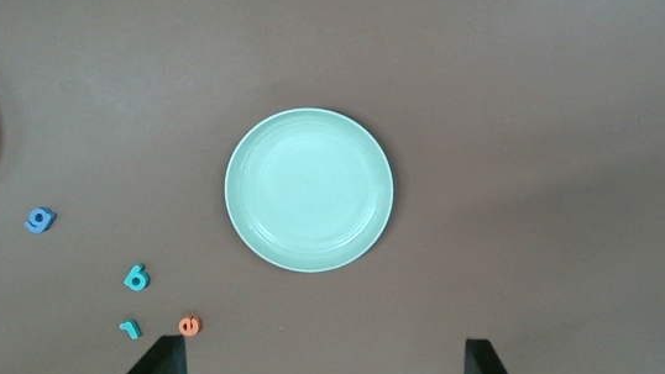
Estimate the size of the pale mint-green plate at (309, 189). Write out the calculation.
Actual span ≈ 20.1 cm
Opposite edges: (224, 190), (393, 190)
Span in pixels = 393 - 224 = 169 px
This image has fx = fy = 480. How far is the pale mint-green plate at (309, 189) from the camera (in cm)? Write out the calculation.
Distance from the camera = focal length * actual span / span in pixels = 480 * 20.1 / 169 = 57.1 cm
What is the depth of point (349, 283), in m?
0.612
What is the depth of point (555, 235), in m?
0.602
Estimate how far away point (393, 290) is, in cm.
61.4
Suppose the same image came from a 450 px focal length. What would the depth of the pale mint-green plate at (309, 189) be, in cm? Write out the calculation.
Distance from the camera = focal length * actual span / span in pixels = 450 * 20.1 / 169 = 53.5 cm
